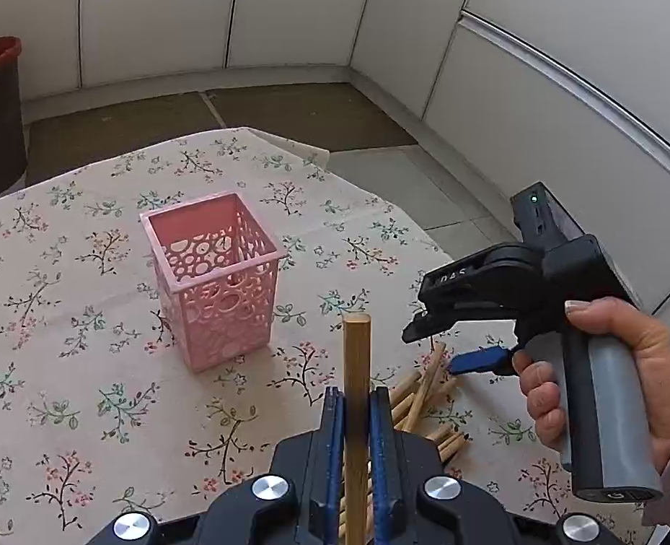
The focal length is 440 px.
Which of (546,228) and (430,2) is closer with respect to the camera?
(546,228)

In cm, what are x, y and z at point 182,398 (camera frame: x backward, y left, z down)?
(-30.3, 11.2, 9.1)

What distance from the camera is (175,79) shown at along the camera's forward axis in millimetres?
1104

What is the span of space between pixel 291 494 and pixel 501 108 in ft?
3.186

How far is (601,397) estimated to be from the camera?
0.177 m

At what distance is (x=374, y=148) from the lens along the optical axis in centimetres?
113.5

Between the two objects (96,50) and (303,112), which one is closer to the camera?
(96,50)

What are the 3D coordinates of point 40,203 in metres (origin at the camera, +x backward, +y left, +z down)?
(-0.394, 0.313, -0.076)

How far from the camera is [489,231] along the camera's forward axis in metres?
0.985

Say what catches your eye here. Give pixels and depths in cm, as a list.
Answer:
- empty pink perforated basket (216, 284): 25.5 cm
- single wooden chopstick (358, 356): 12.0 cm
- floral tablecloth (0, 399): 26.0 cm

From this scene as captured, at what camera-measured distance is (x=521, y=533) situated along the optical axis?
68 mm

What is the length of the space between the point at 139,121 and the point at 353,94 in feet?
2.183

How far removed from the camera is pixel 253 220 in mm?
298

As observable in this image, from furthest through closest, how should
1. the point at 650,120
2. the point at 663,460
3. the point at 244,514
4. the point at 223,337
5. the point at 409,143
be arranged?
the point at 409,143, the point at 650,120, the point at 223,337, the point at 663,460, the point at 244,514

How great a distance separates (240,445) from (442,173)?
38.38 inches

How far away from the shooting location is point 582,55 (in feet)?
2.192

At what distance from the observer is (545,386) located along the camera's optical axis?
0.701 feet

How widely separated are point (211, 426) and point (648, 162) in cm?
76.8
